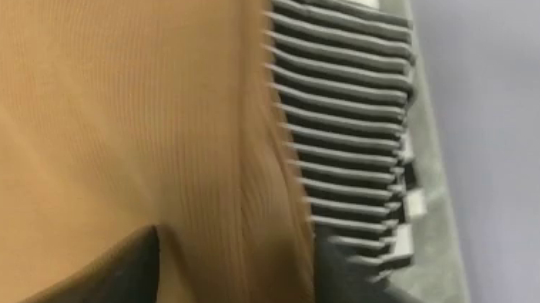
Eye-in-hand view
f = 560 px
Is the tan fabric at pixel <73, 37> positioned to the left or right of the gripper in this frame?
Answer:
For the tan fabric at pixel <73, 37>, it's left.
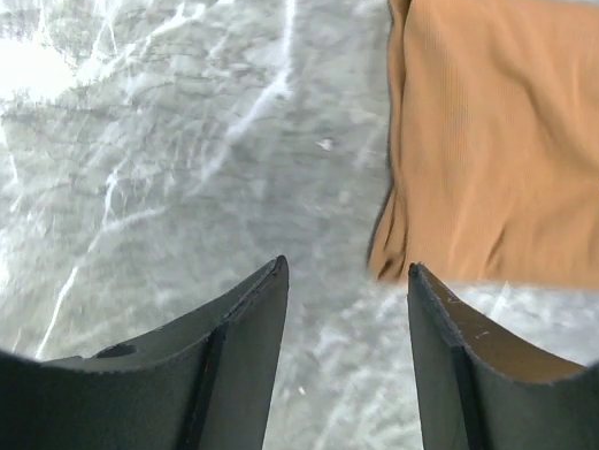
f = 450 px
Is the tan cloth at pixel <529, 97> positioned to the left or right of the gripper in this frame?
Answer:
For the tan cloth at pixel <529, 97>, it's right.
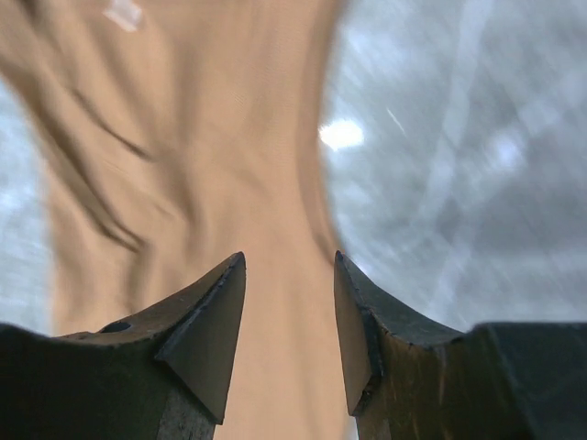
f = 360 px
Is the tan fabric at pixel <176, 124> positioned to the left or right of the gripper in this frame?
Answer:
For the tan fabric at pixel <176, 124>, it's left.
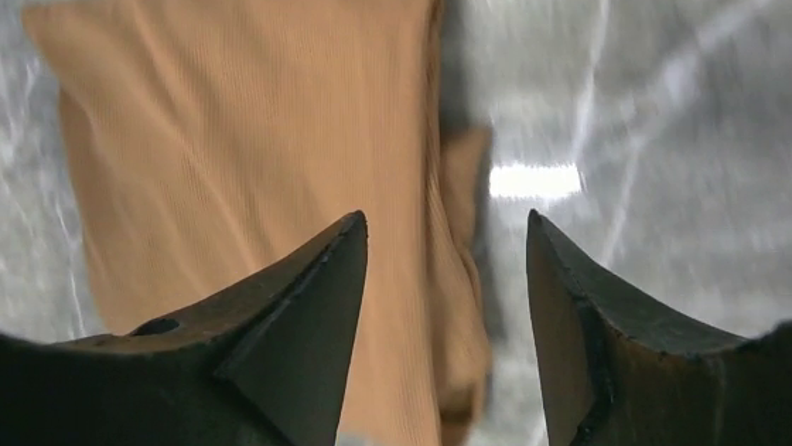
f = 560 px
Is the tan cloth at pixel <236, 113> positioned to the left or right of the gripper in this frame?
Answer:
For the tan cloth at pixel <236, 113>, it's left.
